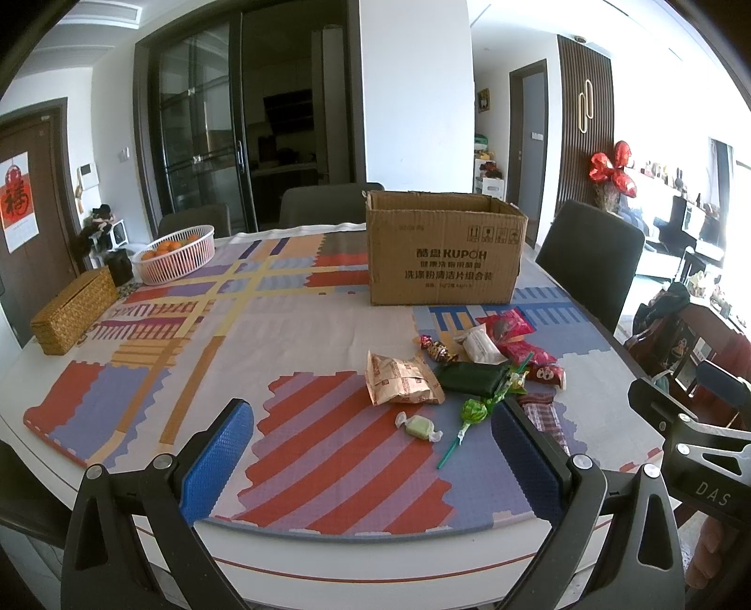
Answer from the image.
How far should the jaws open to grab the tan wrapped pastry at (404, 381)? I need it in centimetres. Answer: I'd estimate 4.2 centimetres.
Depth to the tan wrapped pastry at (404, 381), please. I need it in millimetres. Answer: 271 millimetres.
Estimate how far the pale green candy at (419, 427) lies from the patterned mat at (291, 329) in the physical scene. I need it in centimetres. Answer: Estimated: 23.5 centimetres.
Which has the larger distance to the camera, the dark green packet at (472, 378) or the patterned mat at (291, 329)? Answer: I think the patterned mat.
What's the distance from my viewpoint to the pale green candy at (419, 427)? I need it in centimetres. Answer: The depth is 25.1 centimetres.
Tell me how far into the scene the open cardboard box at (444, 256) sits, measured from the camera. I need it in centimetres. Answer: 38.7 centimetres, roughly.
